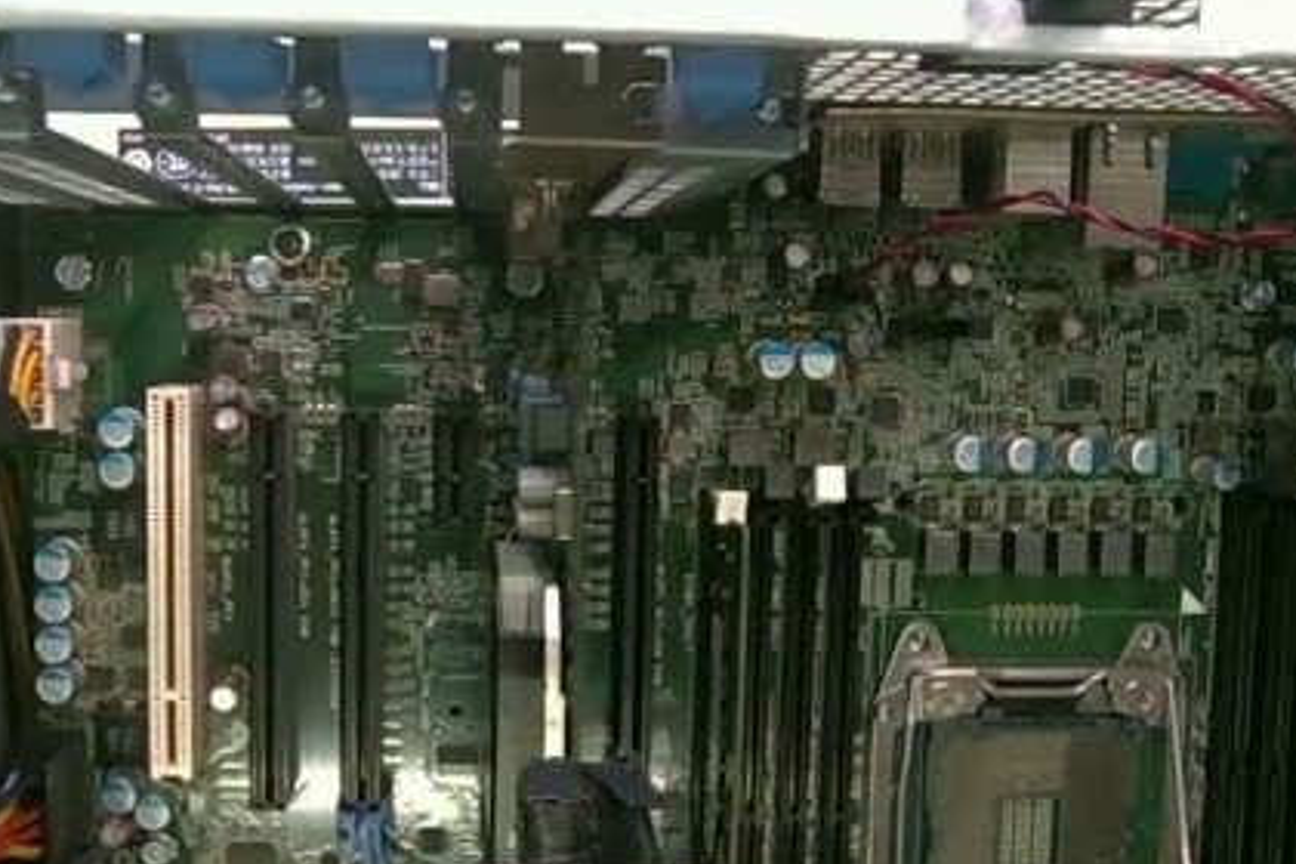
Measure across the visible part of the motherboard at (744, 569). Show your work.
Actual size: about 27.2 cm
Edge pixels: (38, 549), (1220, 583)
Size in the image = sqrt((1220 - 38)^2 + (583 - 549)^2) = 1182 px
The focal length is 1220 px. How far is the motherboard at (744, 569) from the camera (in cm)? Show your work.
Distance from the camera = focal length * actual size / size in the image = 1220 * 27.2 / 1182 = 28.1 cm
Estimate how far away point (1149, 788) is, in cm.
28.6
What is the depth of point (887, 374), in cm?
27.8
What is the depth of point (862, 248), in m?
0.274
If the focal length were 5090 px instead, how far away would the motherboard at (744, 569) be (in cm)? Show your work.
Distance from the camera = focal length * actual size / size in the image = 5090 * 27.2 / 1182 = 117.1 cm
